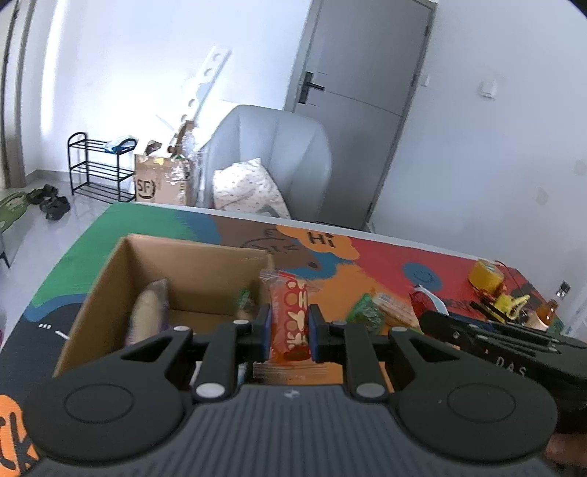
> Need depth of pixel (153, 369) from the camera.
0.064 metres
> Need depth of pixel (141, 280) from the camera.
0.272 metres
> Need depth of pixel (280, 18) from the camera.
1.362 metres
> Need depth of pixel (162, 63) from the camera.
1.458 metres
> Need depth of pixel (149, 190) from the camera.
1.662 metres
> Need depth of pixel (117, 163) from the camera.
1.509 metres
